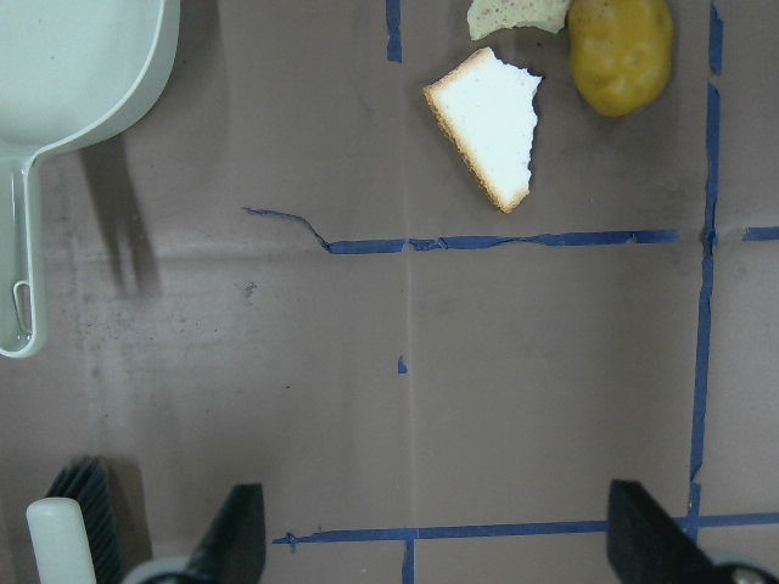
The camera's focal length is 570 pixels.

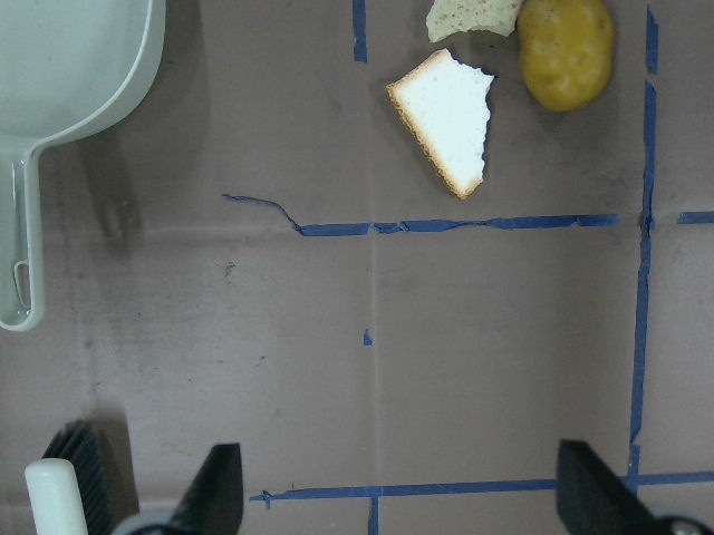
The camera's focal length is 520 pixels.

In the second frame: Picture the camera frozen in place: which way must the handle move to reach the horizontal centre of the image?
right
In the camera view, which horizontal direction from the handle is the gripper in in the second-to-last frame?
right
